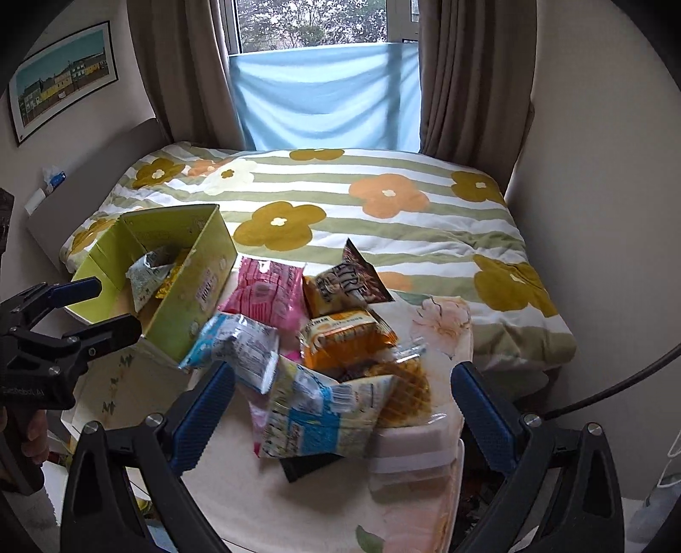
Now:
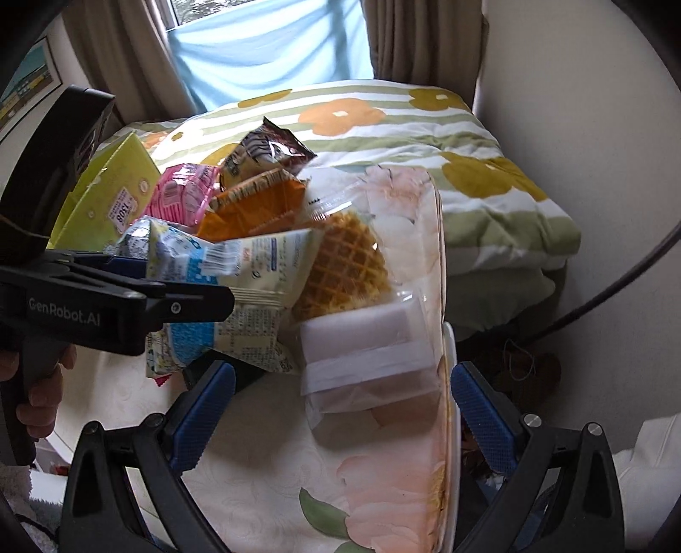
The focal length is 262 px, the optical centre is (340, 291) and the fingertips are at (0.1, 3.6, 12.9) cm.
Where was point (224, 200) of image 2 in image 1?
[330, 340]
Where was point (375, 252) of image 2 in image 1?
[427, 391]
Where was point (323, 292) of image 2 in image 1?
[391, 413]
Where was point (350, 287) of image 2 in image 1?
[408, 411]
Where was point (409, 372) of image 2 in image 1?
[436, 467]
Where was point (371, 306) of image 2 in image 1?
[420, 425]
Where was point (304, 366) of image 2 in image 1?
[373, 457]
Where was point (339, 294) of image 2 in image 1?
[401, 414]
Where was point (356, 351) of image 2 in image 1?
[409, 453]
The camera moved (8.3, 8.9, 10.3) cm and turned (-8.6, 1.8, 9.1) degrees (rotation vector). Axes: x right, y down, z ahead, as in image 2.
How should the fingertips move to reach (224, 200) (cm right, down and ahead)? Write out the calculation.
Same point in image 1: (330, 340)
Lens distortion: too large to triangulate
Depth by eye ≈ 19.5 cm
Right of the camera ≈ -9.8 cm
Down from the camera ≈ -7.6 cm
Offset = (right, down, depth) − fingertips = (-9.8, -7.6, 19.5) − (0.1, 3.6, 12.9) = (-9.9, -11.2, 6.6) cm
If I closed now, would that point be between the fingertips? no
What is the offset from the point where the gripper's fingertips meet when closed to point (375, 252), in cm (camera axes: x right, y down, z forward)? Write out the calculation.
Same point in image 1: (427, 391)
Lens distortion: too large to triangulate
Depth by eye ≈ 20.5 cm
Right of the camera = (x − centre x) × depth / focal length = (375 − 340) × 20.5 / 262 = 2.7 cm
Down from the camera = (y − centre y) × depth / focal length = (252 − 291) × 20.5 / 262 = -3.1 cm
Offset = (right, down, depth) − fingertips = (2.7, -3.1, 20.5) − (0.1, 3.6, 12.9) = (2.6, -6.7, 7.6) cm
If I closed now, would that point be between the fingertips? no
